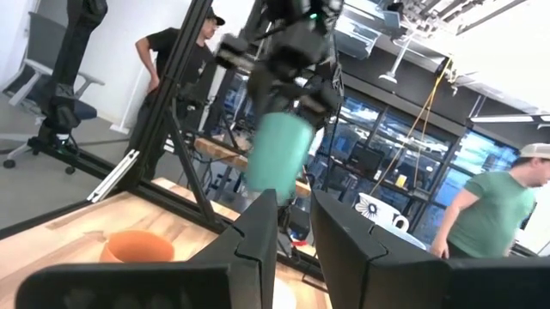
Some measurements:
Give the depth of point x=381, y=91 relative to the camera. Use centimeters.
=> 433.0
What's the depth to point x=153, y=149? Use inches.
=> 27.5
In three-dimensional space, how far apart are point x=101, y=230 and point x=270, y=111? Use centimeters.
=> 40.0
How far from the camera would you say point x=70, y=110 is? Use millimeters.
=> 712
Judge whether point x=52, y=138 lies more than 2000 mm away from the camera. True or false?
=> false
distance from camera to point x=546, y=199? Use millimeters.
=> 3400
